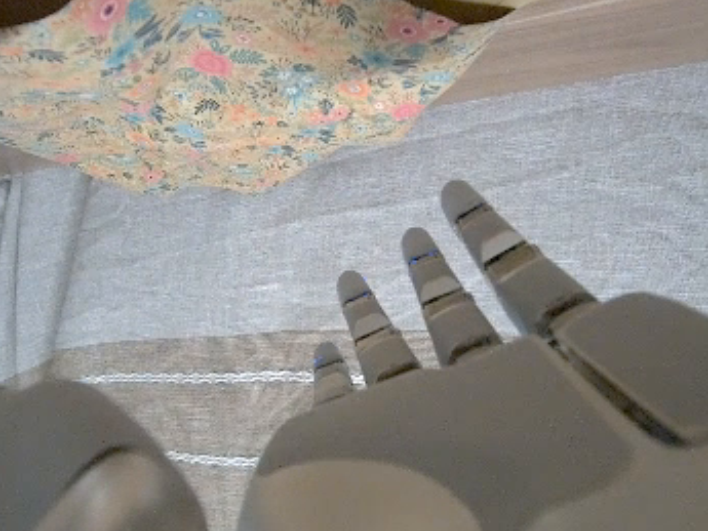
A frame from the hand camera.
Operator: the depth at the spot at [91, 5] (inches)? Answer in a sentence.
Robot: It's about 5.5 inches away.
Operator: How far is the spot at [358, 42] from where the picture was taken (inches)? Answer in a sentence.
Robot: It's about 8.2 inches away.
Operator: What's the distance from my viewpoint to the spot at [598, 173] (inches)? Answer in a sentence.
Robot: The camera is 17.2 inches from the spot at [598, 173].
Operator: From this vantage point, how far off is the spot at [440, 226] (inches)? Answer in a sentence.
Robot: It's roughly 19.5 inches from the lens.
